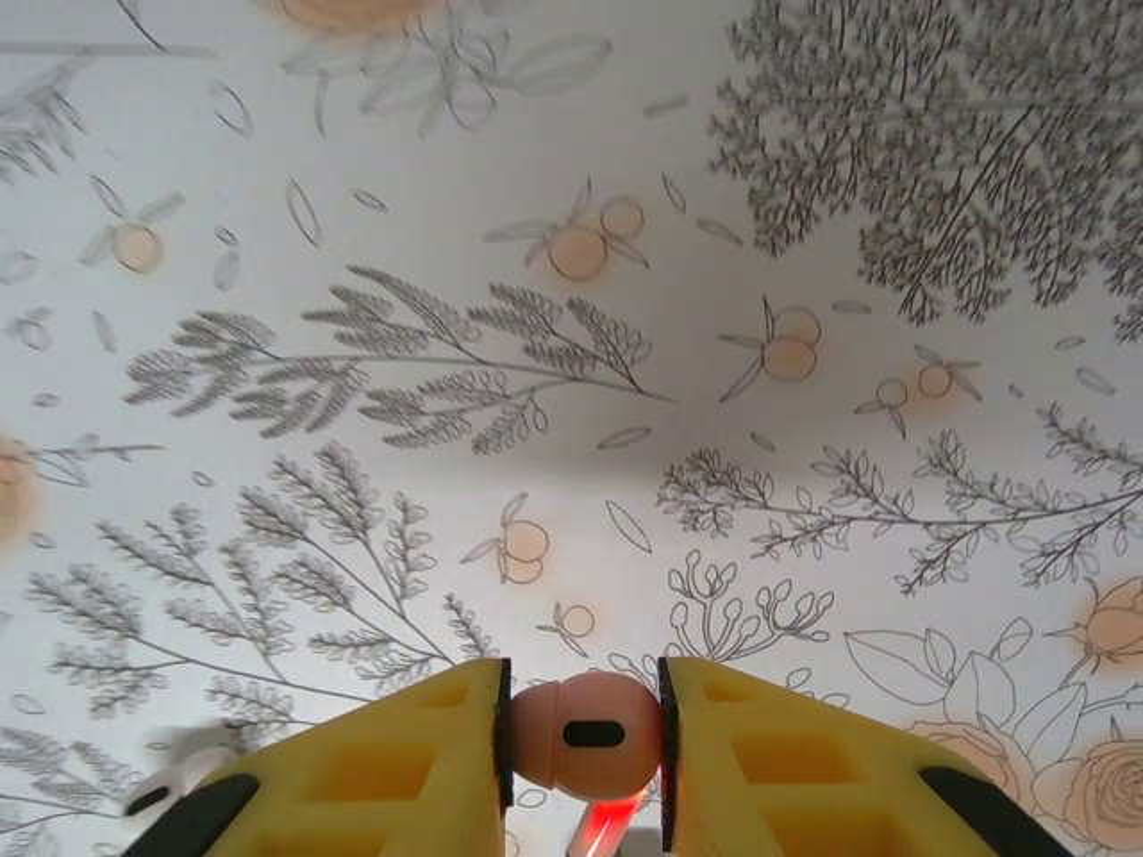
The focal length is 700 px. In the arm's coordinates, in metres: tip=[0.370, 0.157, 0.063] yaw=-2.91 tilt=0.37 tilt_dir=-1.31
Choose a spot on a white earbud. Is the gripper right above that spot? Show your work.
White earbud: pixel (181, 773)
Where the gripper would land: (585, 693)
Offset right in the picture: about -0.085 m
Offset up in the picture: about -0.038 m
Picture right, in the arm's axes = (cos(yaw), sin(yaw)) = (cos(-2.91), sin(-2.91)) = (-0.973, -0.230)
Picture up, in the arm's axes = (-sin(yaw), cos(yaw)) = (0.230, -0.973)
Move = offset right * picture right + offset up * picture up = -0.085 * (-0.973, -0.230) + (-0.038) * (0.230, -0.973) = (0.074, 0.057) m
Goal = tip + move = (0.370, 0.157) + (0.074, 0.057) = (0.444, 0.214) m
Length of the move = sqrt(0.074^2 + 0.057^2) = 0.093 m
Lined up (within 0.02 m)? 0.093 >= 0.02, so no
